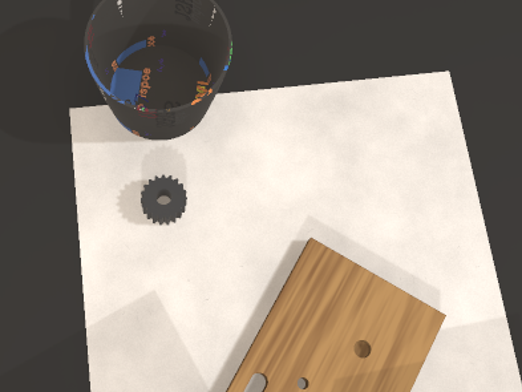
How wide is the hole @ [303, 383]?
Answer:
approx. 0.6 centimetres
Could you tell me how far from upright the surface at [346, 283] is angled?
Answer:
approx. 90 degrees
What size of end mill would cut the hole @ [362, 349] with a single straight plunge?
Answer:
approx. 0.9 centimetres
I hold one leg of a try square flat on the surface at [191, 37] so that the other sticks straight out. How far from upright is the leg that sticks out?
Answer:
approx. 83 degrees
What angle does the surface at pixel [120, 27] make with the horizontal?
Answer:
approx. 84 degrees
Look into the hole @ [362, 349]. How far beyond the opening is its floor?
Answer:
approx. 0.6 centimetres
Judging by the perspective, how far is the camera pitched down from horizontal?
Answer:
approx. 75 degrees
